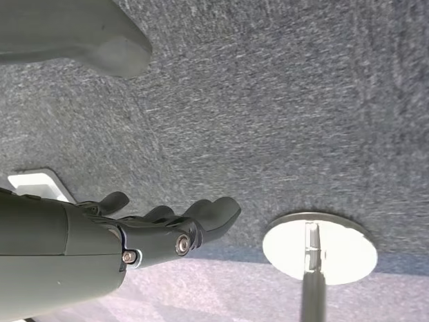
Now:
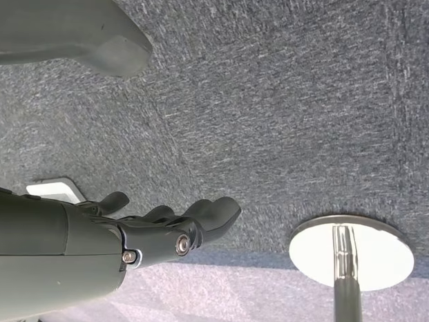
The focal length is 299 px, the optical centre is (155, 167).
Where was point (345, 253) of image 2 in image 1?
[315, 248]
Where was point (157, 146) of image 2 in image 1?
[138, 140]
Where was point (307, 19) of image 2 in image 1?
[283, 23]
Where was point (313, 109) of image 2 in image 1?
[287, 110]
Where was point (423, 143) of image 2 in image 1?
[387, 146]
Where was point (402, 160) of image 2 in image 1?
[368, 161]
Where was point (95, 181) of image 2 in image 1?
[77, 173]
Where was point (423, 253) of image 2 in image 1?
[386, 249]
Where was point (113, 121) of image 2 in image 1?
[95, 114]
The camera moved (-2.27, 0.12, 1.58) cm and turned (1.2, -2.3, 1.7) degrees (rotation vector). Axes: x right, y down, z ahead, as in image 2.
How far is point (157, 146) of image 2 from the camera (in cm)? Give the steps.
Same point in image 1: (138, 140)
Lens distortion: small
With the camera's turn undone = (138, 140) rotated by (-1.2, 2.3, -1.7) degrees = (149, 147)
Shift in x = 149 − 157 = -8 px, too small to triangulate
Estimated depth ≈ 87.5 cm
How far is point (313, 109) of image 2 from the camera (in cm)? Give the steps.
Same point in image 1: (287, 110)
Lens distortion: small
With the camera's turn undone = (287, 110) rotated by (-1.2, 2.3, -1.7) degrees = (299, 111)
Shift in x = 299 − 313 = -14 px
Pixels from centre = 299 − 155 = 144 px
Depth = (focal length × move right − pixels from centre × move ahead) / shift = (299 × (-2.27) − 144 × 1.58) / (-14) = (-678.73 − 227.52) / (-14) = -906.25 / (-14) = 64.7 cm
